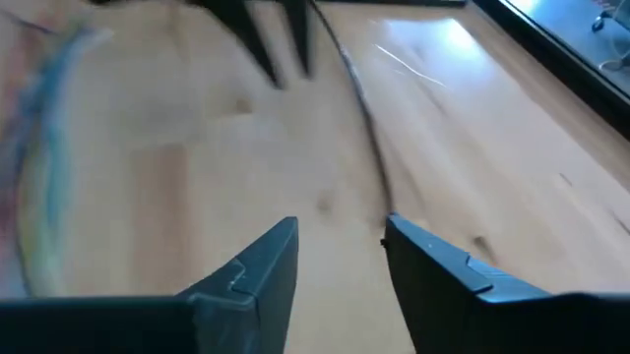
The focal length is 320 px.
From the wrist cam's point of view, where is the black strip at [587, 83] relative to the gripper's aim, horizontally and vertically?
A) 26.2 cm right / 3.4 cm up
B) 26.2 cm left / 3.4 cm up
C) 26.2 cm right / 3.4 cm down
D) 26.2 cm left / 3.4 cm down
-> A
How far in the gripper's pointing direction does the black strip at [587, 83] lie beyond the fingertips?
A) 23.7 cm
B) 36.0 cm
-> A
